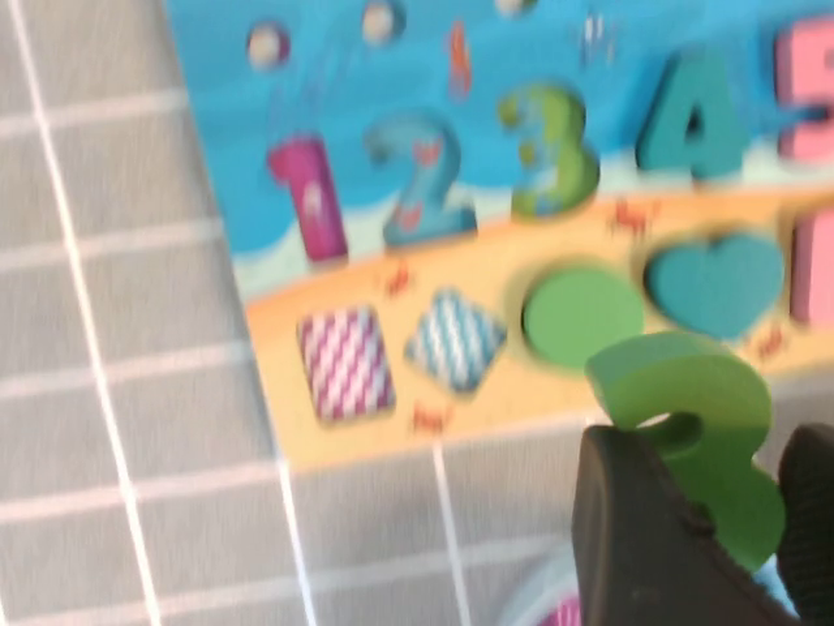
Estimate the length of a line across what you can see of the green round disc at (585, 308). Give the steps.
Real size ~ 3.3 cm
Edges: (528, 344), (627, 283)
Size in pixels = sqrt((627 - 528)**2 + (344 - 283)**2) = 116 px
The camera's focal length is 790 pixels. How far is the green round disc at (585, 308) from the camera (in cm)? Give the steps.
Depth = focal length * real size / size in pixels = 790 * 3.3 / 116 = 22.5 cm
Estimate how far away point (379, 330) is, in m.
0.234
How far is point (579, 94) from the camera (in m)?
0.226
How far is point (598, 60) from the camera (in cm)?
22.6
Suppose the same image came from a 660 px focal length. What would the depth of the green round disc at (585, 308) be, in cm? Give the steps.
Depth = focal length * real size / size in pixels = 660 * 3.3 / 116 = 18.8 cm
